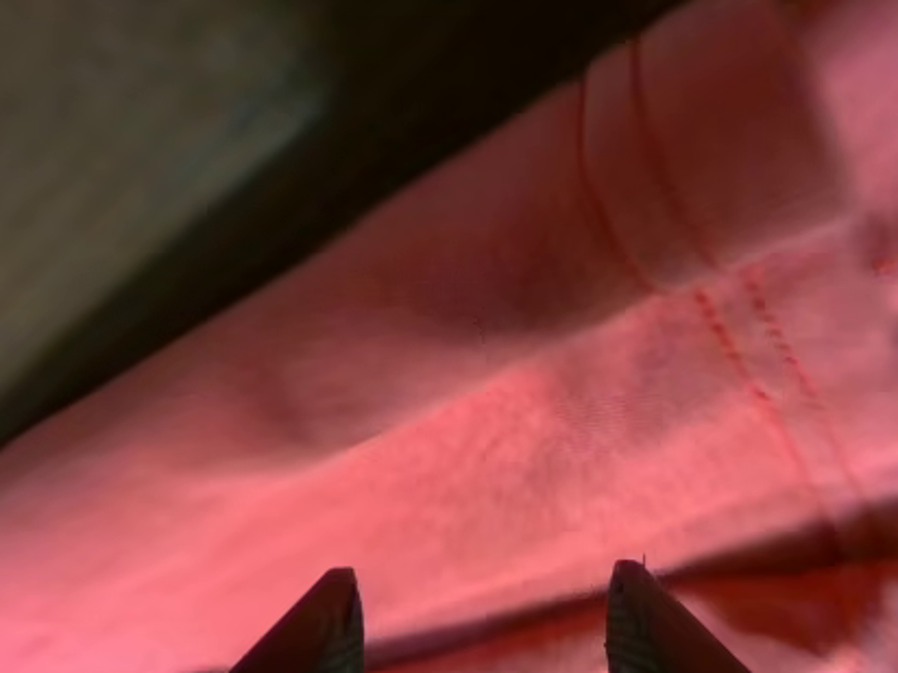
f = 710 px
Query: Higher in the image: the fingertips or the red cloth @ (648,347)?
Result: the red cloth @ (648,347)
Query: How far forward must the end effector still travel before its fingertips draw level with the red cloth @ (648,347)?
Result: 0.012 m
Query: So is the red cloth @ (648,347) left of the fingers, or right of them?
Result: right
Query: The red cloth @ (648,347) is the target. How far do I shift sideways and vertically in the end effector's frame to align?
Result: right by 0.022 m, up by 0.035 m
